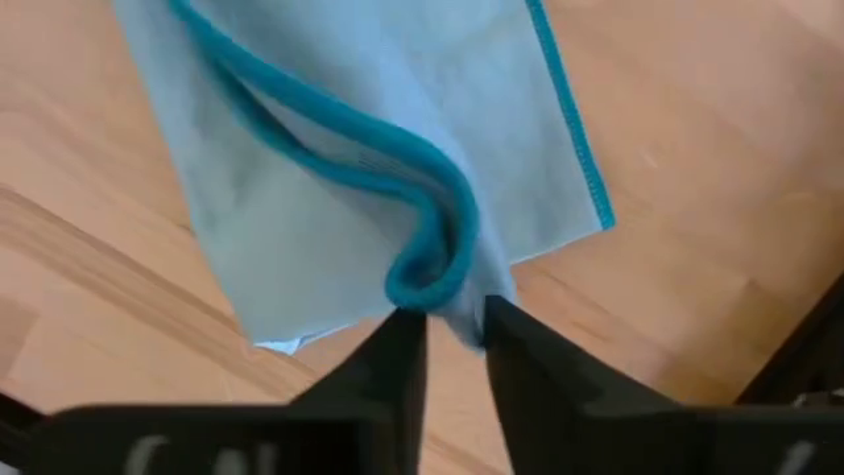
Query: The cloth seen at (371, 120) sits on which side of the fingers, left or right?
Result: Left.
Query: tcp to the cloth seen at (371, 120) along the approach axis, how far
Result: 0.059 metres.
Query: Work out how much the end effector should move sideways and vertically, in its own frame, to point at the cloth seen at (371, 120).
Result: Left 0.027 metres and up 0.041 metres.
